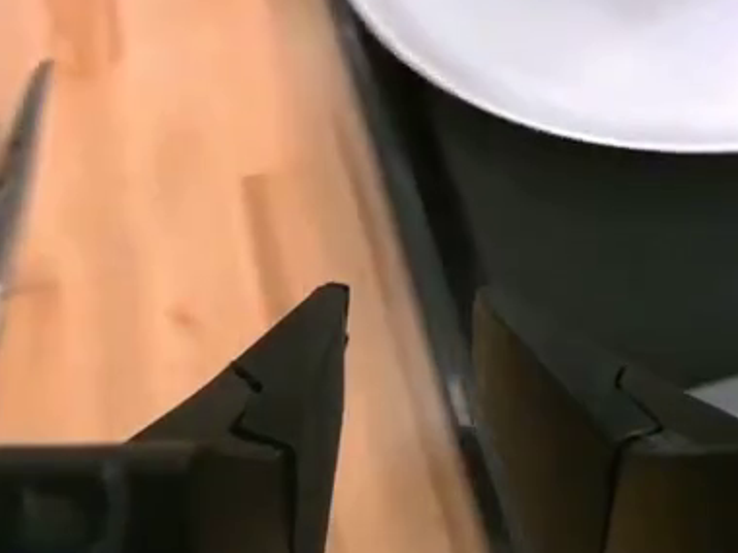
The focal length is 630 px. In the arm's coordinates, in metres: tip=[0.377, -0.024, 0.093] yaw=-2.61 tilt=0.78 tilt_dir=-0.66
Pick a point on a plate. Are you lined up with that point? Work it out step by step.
Plate: pixel (618, 22)
Spot straight below the gripper: (507, 378)
Gap right in the image ≈ 0.047 m
Gap up in the image ≈ 0.118 m
Image right, in the arm's axes = (cos(yaw), sin(yaw)) = (cos(-2.61), sin(-2.61)) = (-0.862, -0.507)
Image up, in the arm's axes = (-sin(yaw), cos(yaw)) = (0.507, -0.862)
Move = gap right × image right + gap up × image up = 0.047 × (-0.862, -0.507) + 0.118 × (0.507, -0.862) = (0.019, -0.126) m
Goal = tip + move = (0.377, -0.024) + (0.019, -0.126) = (0.396, -0.150) m
Length of the move = √(0.019² + (-0.126)²) = 0.127 m
Lined up (within 0.02 m)? 0.127 ≥ 0.02, so no
